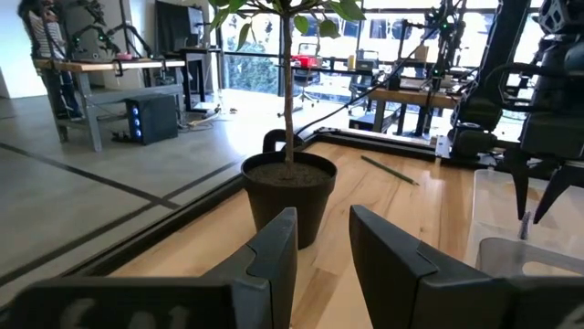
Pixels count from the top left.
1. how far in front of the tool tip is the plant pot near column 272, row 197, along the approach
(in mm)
About 205 millimeters
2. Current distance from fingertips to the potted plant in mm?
About 271 millimeters
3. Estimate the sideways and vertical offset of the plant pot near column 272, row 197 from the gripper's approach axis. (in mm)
Left 36 millimeters, down 90 millimeters
